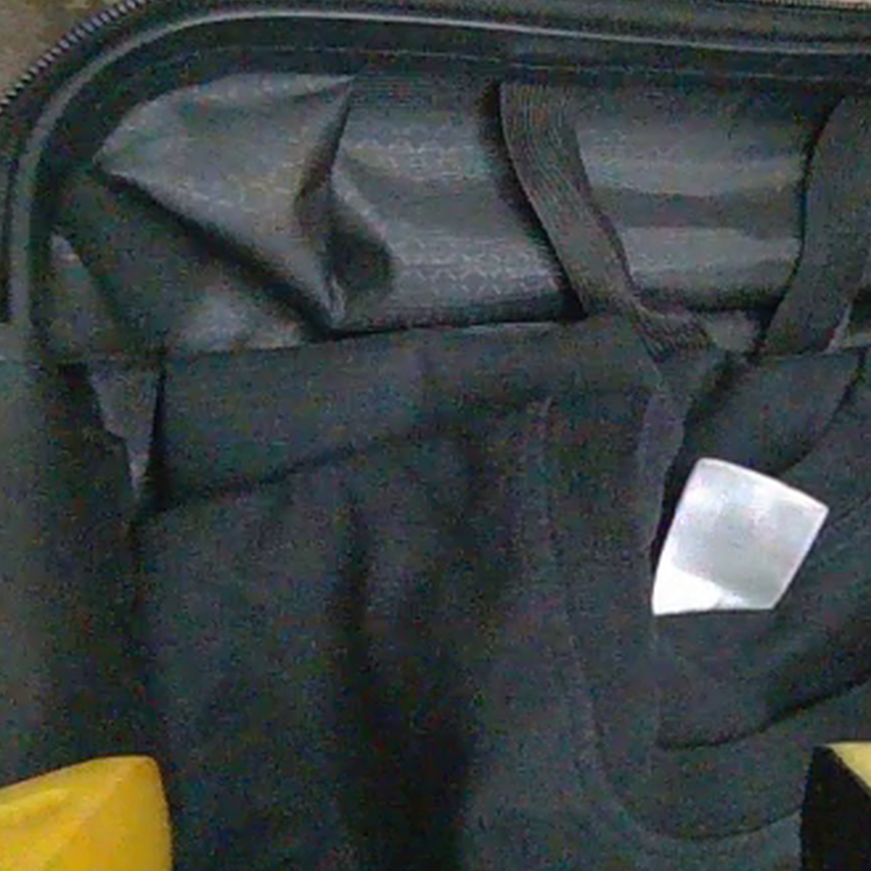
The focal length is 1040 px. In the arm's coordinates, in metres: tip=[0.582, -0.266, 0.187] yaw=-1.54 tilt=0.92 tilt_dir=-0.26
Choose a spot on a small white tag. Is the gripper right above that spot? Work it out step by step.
Small white tag: pixel (737, 533)
Going straight down, the gripper lands at: (282, 841)
Gap right in the image ≈ 0.100 m
Gap up in the image ≈ 0.066 m
Image right, in the arm's axes = (cos(yaw), sin(yaw)) = (cos(-1.54), sin(-1.54)) = (0.031, -1.000)
Image up, in the arm's axes = (-sin(yaw), cos(yaw)) = (1.000, 0.031)
Move = gap right · image right + gap up · image up = 0.100 · (0.031, -1.000) + 0.066 · (1.000, 0.031) = (0.069, -0.098) m
Goal = tip + move = (0.582, -0.266) + (0.069, -0.098) = (0.651, -0.364) m
Length of the move = √(0.069² + (-0.098)²) = 0.120 m
Lined up (within 0.02 m)? 0.120 ≥ 0.02, so no
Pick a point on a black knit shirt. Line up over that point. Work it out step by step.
Black knit shirt: pixel (409, 663)
Going straight down, the gripper lands at: (282, 841)
Gap right in the image ≈ 0.020 m
Gap up in the image ≈ 0.031 m
Image right, in the arm's axes = (cos(yaw), sin(yaw)) = (cos(-1.54), sin(-1.54)) = (0.031, -1.000)
Image up, in the arm's axes = (-sin(yaw), cos(yaw)) = (1.000, 0.031)
Move = gap right · image right + gap up · image up = 0.020 · (0.031, -1.000) + 0.031 · (1.000, 0.031) = (0.032, -0.019) m
Goal = tip + move = (0.582, -0.266) + (0.032, -0.019) = (0.614, -0.285) m
Length of the move = √(0.032² + (-0.019)²) = 0.037 m
Lined up already (within 0.02 m)? 0.037 ≥ 0.02, so no
